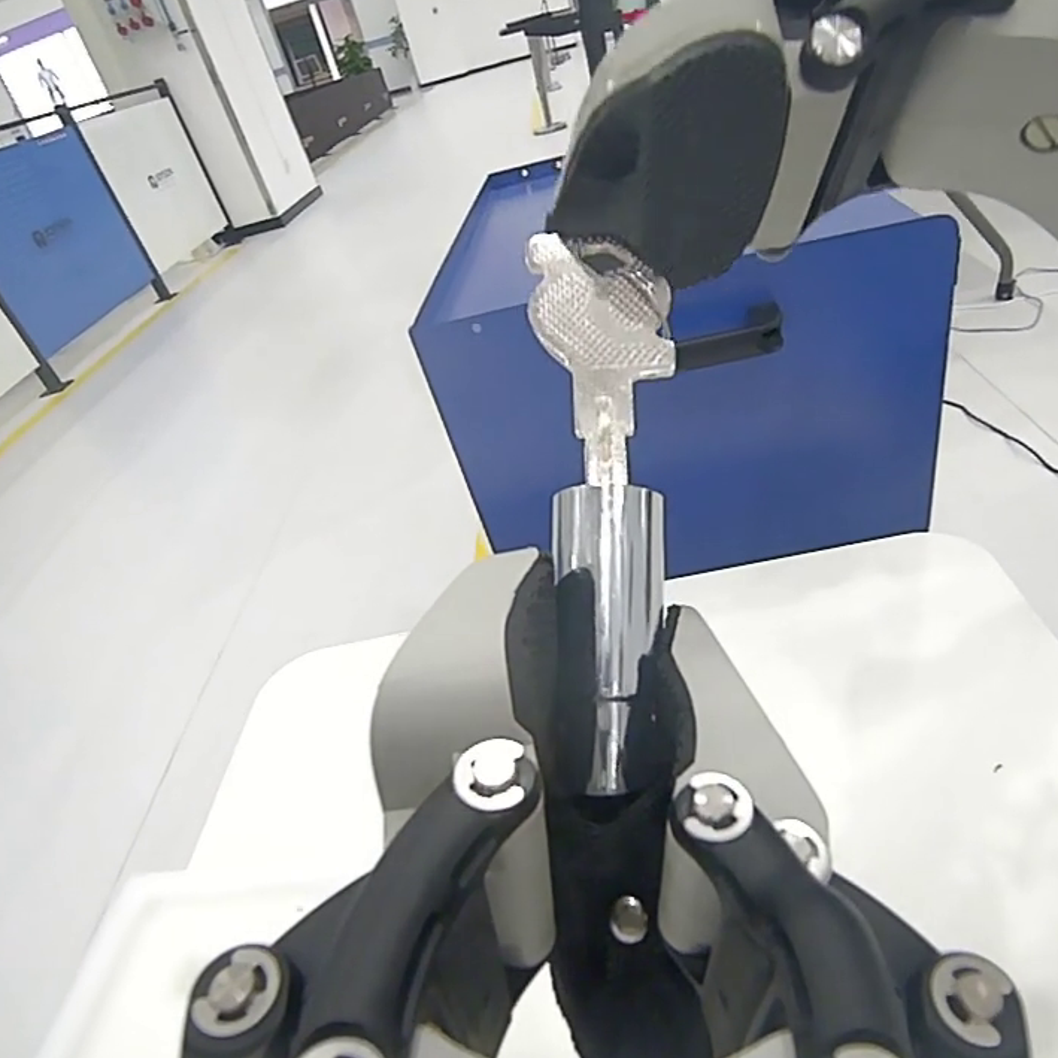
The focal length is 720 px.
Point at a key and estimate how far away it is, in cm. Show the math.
Position in the image: (599, 323)
Edges: (561, 362), (674, 352)
Size in pixels = √((674 − 561)² + (362 − 352)²) = 113 px
Actual size ≈ 2.1 cm
Distance = focal length × actual size / size in pixels = 720 × 2.1 / 113 = 13.4 cm
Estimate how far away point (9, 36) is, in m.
4.506
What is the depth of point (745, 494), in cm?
61.2
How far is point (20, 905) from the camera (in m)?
1.227
